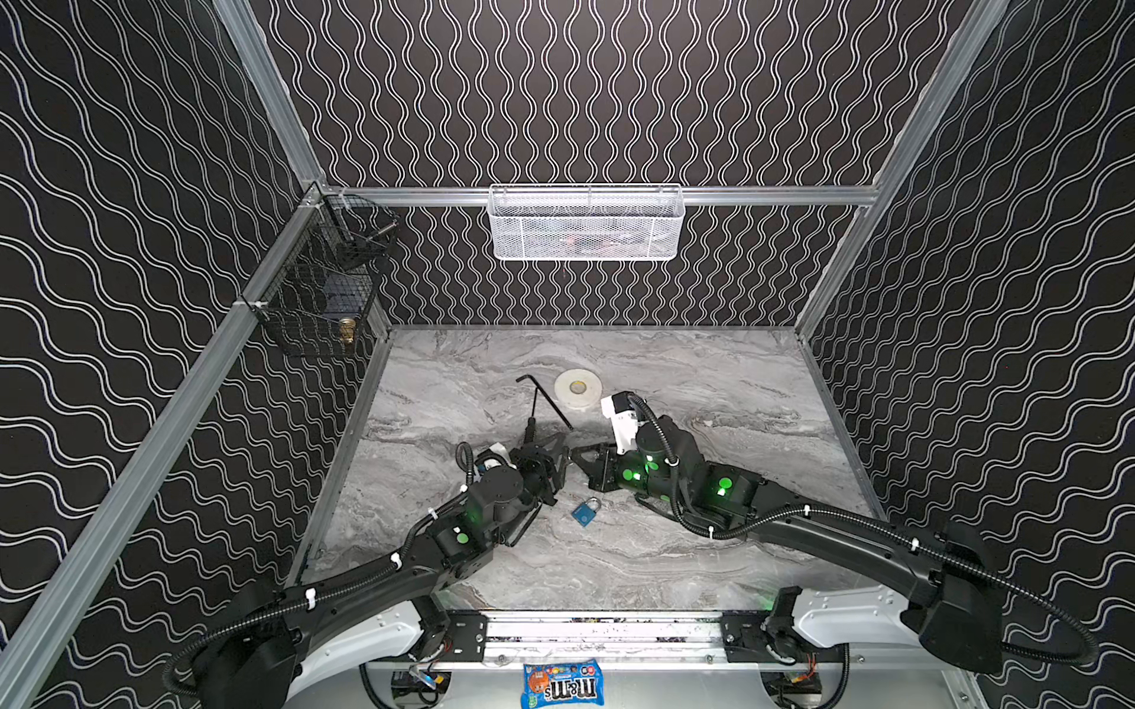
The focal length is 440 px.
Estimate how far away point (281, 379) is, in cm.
83.3
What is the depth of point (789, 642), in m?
0.65
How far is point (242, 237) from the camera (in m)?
0.73
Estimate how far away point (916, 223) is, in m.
0.86
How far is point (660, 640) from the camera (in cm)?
76.5
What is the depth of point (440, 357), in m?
1.16
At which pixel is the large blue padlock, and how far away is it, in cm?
(583, 514), 89.0 cm
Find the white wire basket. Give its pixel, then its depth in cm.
(593, 215), 60.4 cm
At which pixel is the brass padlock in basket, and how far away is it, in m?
(347, 324), 0.825 m
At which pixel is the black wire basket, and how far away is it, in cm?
(319, 290), 94.7 cm
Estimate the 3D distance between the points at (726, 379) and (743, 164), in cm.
49.5
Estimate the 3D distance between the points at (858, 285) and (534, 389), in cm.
80.6
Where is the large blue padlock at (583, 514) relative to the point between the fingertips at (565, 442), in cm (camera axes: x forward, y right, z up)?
12.0, 3.6, -16.4
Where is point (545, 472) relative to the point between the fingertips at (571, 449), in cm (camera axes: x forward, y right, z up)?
-4.1, -3.9, -2.8
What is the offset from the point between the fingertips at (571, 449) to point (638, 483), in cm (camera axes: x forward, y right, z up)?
-10.8, 9.2, -2.8
